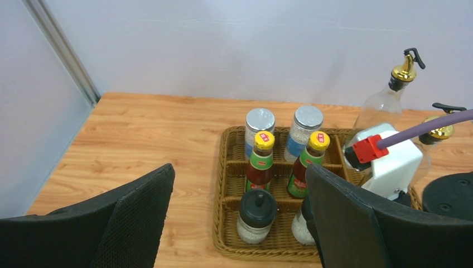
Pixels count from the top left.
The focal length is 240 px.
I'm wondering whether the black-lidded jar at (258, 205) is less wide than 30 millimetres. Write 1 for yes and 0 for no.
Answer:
0
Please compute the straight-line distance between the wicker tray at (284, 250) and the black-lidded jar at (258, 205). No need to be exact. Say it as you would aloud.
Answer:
ninety-eight millimetres
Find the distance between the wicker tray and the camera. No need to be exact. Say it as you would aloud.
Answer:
four hundred eleven millimetres
